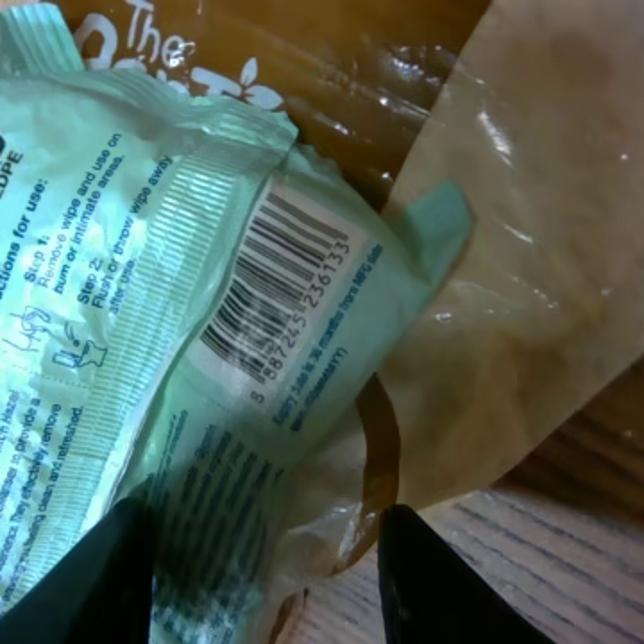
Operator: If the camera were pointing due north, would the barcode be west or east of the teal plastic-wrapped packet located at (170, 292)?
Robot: East
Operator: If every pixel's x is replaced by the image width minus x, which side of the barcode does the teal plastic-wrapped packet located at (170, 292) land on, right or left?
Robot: Right
